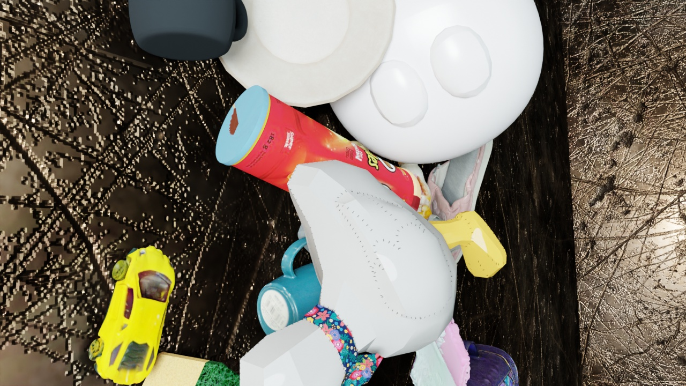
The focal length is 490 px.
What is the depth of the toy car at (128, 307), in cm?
38.9
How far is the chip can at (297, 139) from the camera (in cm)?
51.9
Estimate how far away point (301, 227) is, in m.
0.600
